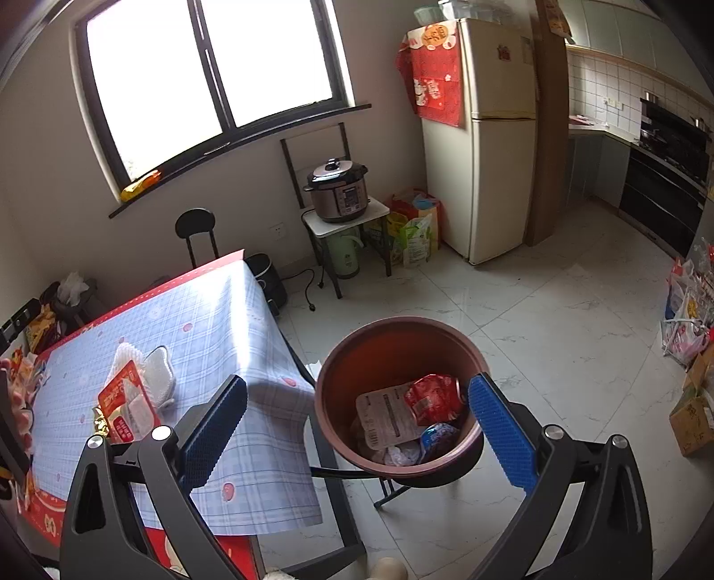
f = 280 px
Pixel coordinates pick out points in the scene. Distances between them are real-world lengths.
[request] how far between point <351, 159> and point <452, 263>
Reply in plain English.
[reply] Close to 0.86 m.
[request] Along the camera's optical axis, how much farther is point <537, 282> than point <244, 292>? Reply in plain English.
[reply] That's about 0.80 m.
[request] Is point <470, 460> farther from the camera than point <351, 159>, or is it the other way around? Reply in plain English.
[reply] Point <351, 159>, by depth.
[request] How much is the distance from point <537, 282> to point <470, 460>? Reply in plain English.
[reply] Just about 1.26 m.
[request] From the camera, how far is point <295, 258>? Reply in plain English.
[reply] That's 1.73 m.
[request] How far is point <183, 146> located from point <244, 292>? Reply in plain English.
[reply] My estimate is 1.25 m.
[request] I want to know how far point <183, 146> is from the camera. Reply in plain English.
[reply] Around 1.13 m.
